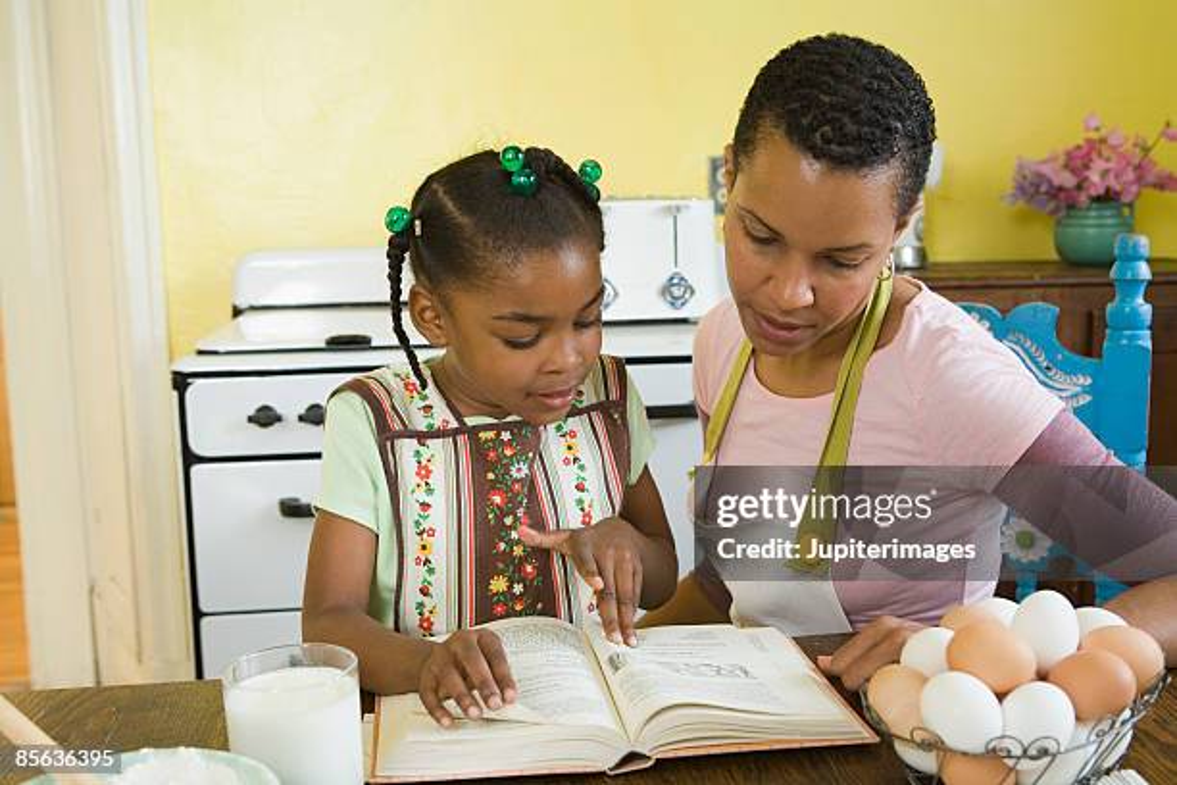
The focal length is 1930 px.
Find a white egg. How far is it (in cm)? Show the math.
Position in the image: (960, 710)
Opposite edges: (927, 682), (995, 737)
Span in pixels = √((995 - 927)² + (737 - 682)²) = 87 px
Physical span ≈ 5.8 cm
Distance from the camera = focal length × physical span / span in pixels = 1930 × 5.8 / 87 = 128.7 cm
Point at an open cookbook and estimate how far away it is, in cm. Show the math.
Position in the image: (620, 707)
Opposite edges: (374, 730), (827, 683)
Span in pixels = √((827 - 374)² + (730 - 683)²) = 455 px
Physical span ≈ 34.0 cm
Distance from the camera = focal length × physical span / span in pixels = 1930 × 34.0 / 455 = 144.2 cm
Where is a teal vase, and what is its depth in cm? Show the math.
Position in the image: (1091, 231)
Opposite edges: (1054, 249), (1131, 212)
Span in pixels = √((1131 - 1054)² + (249 - 212)²) = 85 px
Physical span ≈ 13.5 cm
Distance from the camera = focal length × physical span / span in pixels = 1930 × 13.5 / 85 = 306.5 cm
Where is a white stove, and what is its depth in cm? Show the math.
Position in the image: (354, 335)
Opposite edges: (185, 489), (720, 258)
Span in pixels = √((720 - 185)² + (489 - 258)²) = 583 px
Physical span ≈ 78.7 cm
Distance from the camera = focal length × physical span / span in pixels = 1930 × 78.7 / 583 = 260.5 cm
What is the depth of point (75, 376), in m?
3.148
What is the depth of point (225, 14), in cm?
302.4
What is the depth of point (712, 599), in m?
1.901
